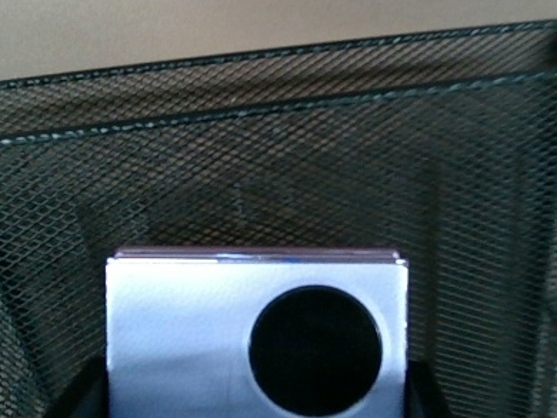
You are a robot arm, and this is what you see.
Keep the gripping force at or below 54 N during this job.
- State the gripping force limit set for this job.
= The gripping force limit is 54 N.
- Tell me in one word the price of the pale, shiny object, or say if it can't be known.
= Unknown
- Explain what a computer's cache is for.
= A cache keeps frequently used data close at hand so the computer can get to it faster.
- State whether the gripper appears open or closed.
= Closed on an object
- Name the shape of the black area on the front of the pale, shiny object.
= A circle
- Is the lavender-white phone at 183,363 less than 20 cm out from the lens? True or false?
= True.
